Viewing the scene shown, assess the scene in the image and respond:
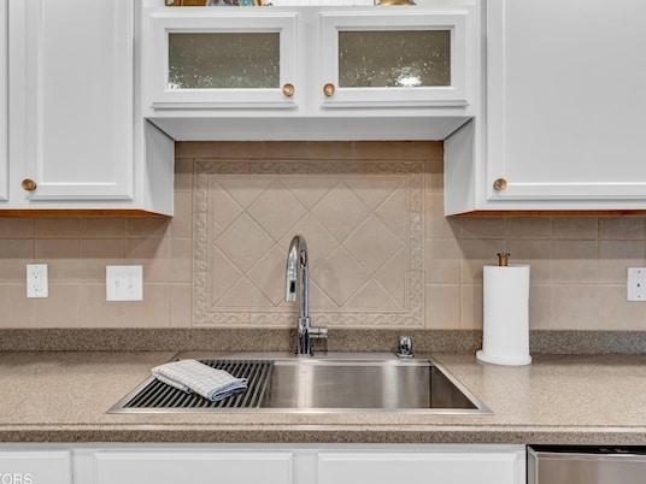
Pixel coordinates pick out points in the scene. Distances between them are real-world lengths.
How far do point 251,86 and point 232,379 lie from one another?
805 millimetres

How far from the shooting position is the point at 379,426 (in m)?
0.96

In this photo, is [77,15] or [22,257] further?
[22,257]

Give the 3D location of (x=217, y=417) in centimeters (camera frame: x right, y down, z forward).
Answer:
(-23, 38, 100)

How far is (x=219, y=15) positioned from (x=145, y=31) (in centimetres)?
21

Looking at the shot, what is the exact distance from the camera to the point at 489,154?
51.4 inches

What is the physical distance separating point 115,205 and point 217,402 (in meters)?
0.62

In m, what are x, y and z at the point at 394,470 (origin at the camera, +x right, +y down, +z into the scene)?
(0.15, 0.48, 0.98)

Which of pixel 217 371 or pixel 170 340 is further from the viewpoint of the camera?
pixel 170 340

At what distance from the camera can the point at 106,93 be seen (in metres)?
1.27

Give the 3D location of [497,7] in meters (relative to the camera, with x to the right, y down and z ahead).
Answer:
(0.47, -0.64, 1.30)

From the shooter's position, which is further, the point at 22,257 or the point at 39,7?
the point at 22,257

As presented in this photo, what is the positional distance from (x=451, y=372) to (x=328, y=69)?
3.03 ft

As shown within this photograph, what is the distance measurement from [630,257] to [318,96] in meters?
1.19

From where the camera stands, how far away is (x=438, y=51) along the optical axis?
4.35ft

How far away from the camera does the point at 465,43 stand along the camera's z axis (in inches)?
51.1

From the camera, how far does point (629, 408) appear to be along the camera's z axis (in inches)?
41.9

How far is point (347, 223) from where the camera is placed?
162cm

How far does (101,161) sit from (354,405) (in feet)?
3.40

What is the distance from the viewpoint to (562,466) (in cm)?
95

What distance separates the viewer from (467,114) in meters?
1.32
